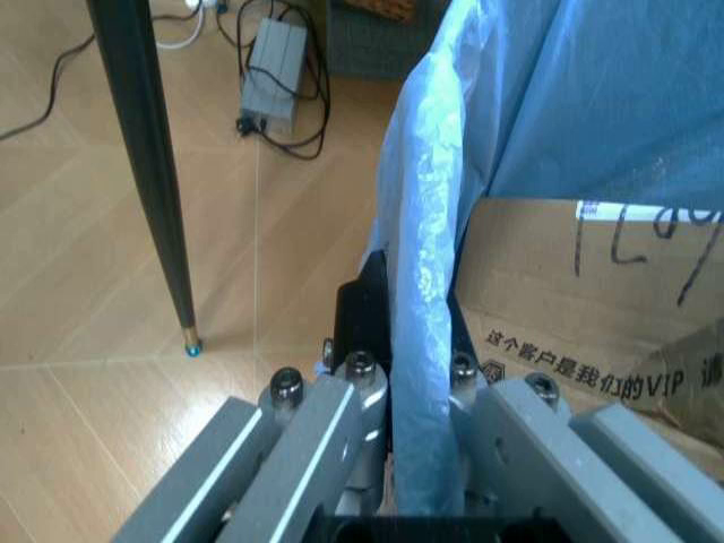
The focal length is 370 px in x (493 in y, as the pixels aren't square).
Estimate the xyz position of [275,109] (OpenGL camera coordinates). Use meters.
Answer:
(-0.222, 0.318, -0.942)

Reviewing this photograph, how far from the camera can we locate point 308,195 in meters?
0.93

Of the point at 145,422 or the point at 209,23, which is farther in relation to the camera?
the point at 209,23

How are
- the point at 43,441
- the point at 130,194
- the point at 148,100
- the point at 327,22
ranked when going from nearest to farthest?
1. the point at 148,100
2. the point at 43,441
3. the point at 130,194
4. the point at 327,22

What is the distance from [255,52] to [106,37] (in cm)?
73.9

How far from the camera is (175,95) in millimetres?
955

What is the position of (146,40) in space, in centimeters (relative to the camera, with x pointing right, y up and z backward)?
(-19.1, 15.5, -32.2)

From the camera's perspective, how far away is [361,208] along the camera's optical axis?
37.04 inches

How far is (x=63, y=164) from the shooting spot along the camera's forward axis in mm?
844

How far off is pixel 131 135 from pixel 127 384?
488 mm

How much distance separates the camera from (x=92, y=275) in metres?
0.77

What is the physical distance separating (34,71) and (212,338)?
2.320 feet

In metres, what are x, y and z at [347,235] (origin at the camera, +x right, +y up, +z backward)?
(-0.034, 0.071, -0.909)

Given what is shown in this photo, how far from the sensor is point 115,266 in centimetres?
78.8

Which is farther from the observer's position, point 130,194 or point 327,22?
point 327,22

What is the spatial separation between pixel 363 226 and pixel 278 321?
0.902ft

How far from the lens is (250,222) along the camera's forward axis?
87.7 cm

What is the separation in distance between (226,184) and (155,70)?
56.9 centimetres

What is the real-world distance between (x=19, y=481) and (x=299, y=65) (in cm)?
89.6

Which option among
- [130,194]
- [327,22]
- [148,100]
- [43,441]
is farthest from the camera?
[327,22]

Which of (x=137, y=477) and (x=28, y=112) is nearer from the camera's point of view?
(x=137, y=477)

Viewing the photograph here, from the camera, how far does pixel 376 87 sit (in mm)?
1081

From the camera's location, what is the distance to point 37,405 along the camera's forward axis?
0.68 metres
